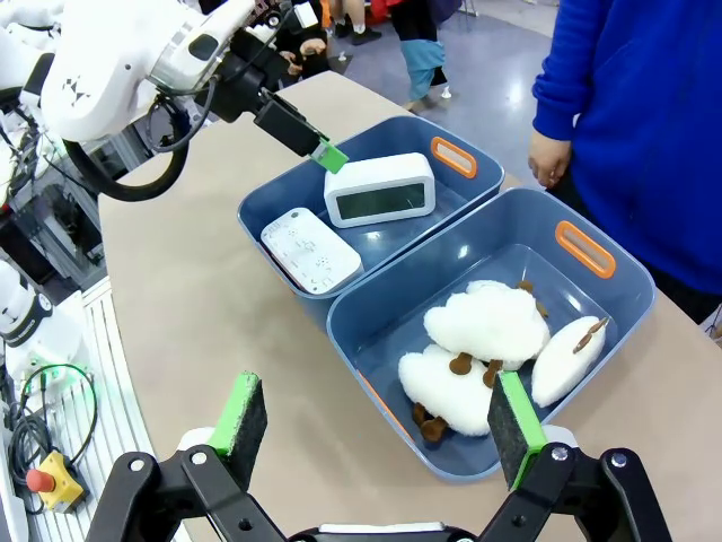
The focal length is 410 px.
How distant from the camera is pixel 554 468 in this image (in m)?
0.084

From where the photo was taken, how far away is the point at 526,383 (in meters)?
0.370

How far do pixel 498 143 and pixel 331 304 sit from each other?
184.4 cm

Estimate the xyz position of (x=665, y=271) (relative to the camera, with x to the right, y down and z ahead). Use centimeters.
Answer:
(45.8, -1.1, 50.1)

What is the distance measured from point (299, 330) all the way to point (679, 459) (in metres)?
0.446

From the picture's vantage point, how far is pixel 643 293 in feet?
1.088

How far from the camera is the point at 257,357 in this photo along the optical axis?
451mm

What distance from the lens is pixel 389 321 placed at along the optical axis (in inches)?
17.10

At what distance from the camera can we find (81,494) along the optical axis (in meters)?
0.486

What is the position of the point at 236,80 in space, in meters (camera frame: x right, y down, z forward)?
(-0.118, -0.186, 0.341)

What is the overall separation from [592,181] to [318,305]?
0.466 m

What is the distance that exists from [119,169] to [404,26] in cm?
178.4

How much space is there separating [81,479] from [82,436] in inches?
3.25

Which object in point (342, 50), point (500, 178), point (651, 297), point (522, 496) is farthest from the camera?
point (342, 50)

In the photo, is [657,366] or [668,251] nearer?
[657,366]

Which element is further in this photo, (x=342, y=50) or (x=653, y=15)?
(x=342, y=50)

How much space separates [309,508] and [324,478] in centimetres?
3.4

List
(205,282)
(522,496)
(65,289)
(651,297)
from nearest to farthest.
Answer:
1. (522,496)
2. (651,297)
3. (205,282)
4. (65,289)

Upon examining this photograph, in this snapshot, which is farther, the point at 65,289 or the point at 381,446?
the point at 65,289

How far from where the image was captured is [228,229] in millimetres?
588

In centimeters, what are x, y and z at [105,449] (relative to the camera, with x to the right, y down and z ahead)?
(-43.2, 28.7, 55.1)

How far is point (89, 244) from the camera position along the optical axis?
68.84 inches

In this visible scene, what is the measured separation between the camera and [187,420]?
414mm
